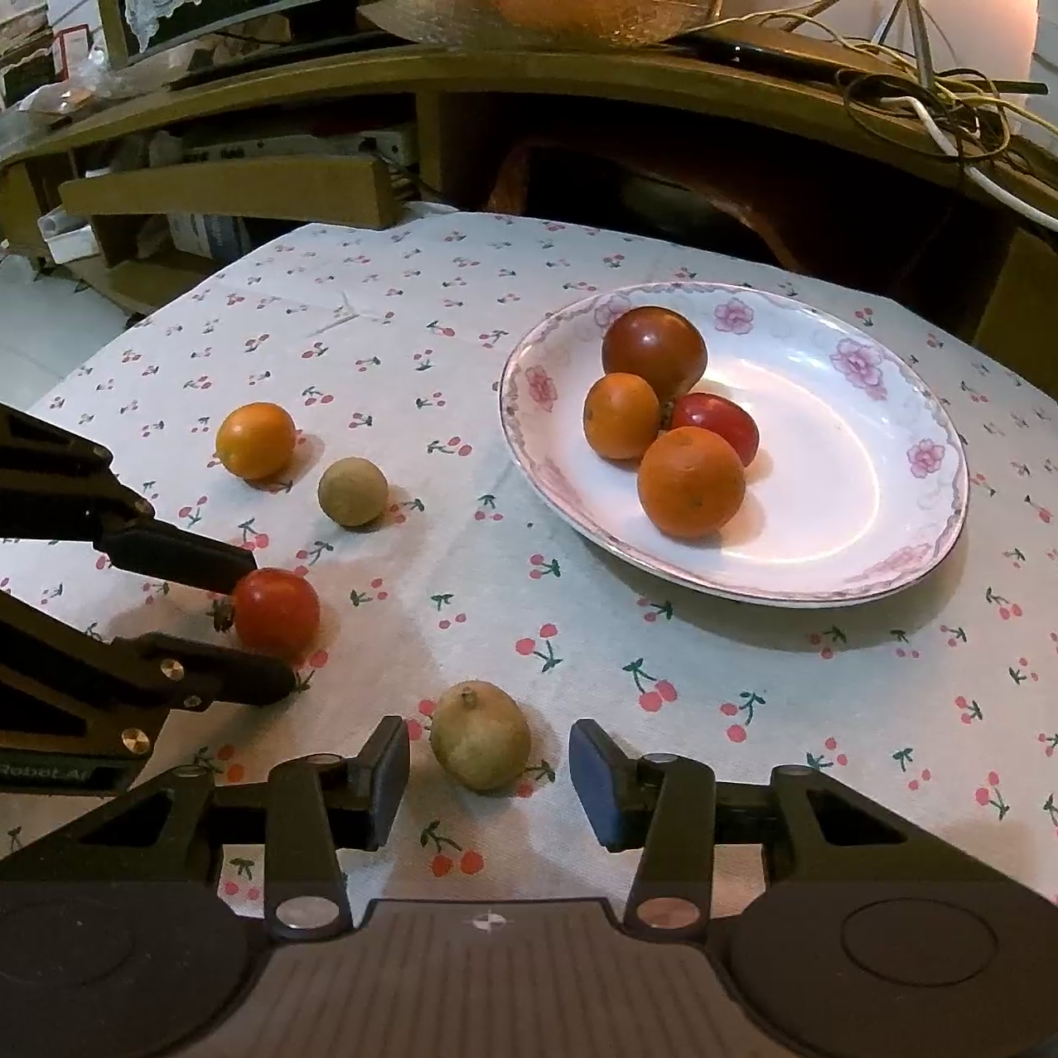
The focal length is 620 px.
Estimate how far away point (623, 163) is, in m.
0.366
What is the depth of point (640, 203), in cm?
41.2
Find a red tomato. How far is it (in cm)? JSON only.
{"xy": [274, 611], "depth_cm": 18.0}
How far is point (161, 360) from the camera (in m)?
0.309
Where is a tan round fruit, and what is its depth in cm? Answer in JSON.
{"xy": [479, 734], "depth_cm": 13.4}
